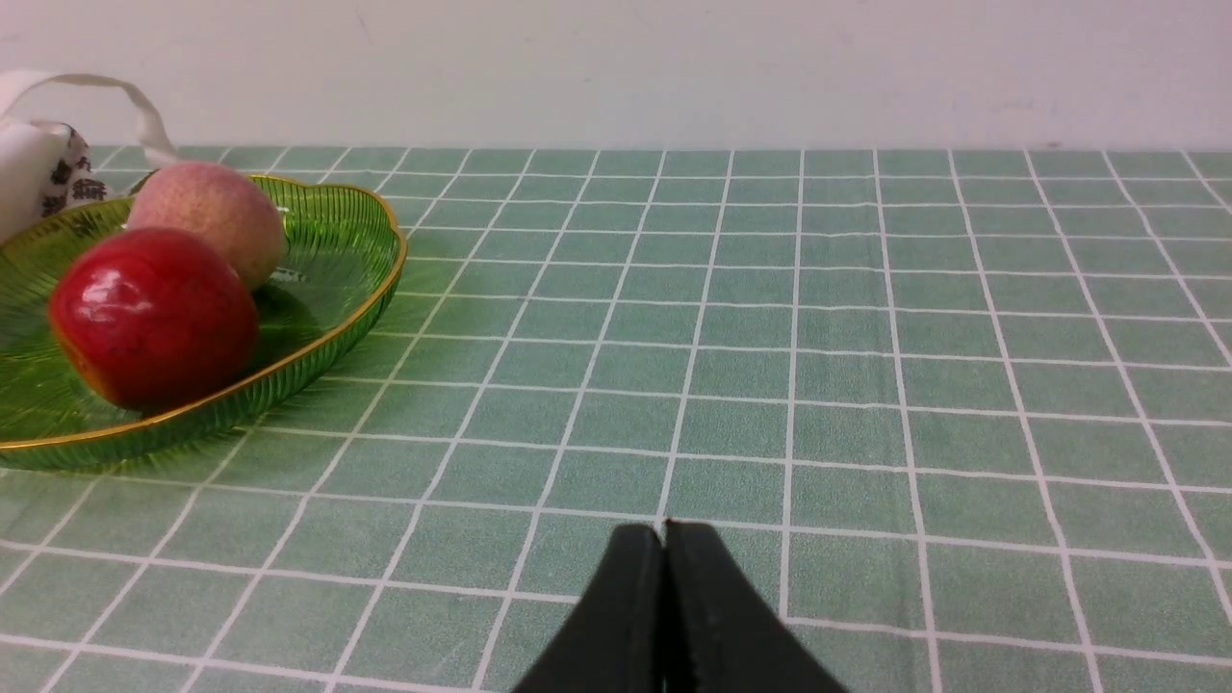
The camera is 24.4 cm above the table.
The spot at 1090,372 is 0.0 cm above the table.
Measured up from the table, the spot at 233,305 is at 4.7 cm.
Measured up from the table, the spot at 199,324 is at 5.0 cm.
